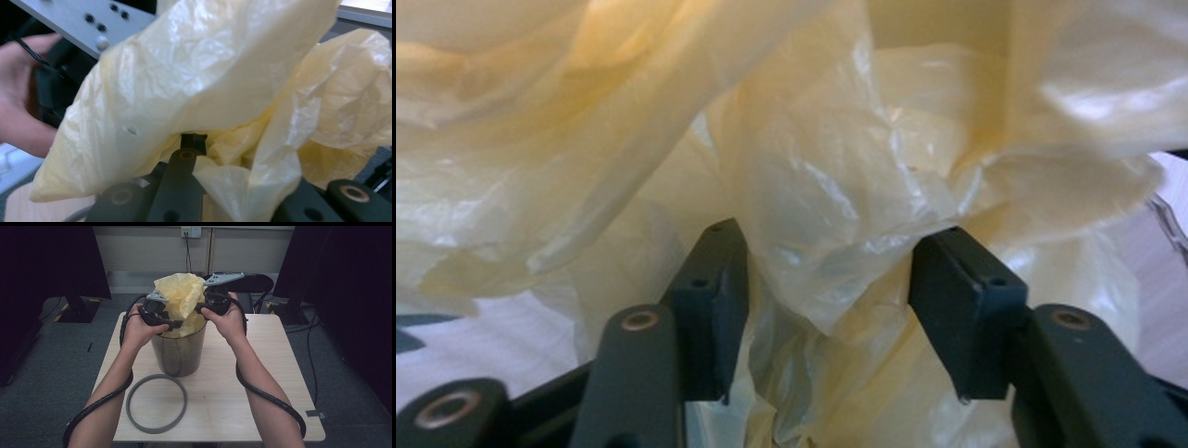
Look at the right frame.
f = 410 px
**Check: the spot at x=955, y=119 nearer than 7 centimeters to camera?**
No

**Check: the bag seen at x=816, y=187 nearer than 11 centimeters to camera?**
Yes

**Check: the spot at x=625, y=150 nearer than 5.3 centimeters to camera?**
No

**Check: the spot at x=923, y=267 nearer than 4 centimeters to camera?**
No

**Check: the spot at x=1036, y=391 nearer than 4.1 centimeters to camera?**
No

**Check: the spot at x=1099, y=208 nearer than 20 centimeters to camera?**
Yes

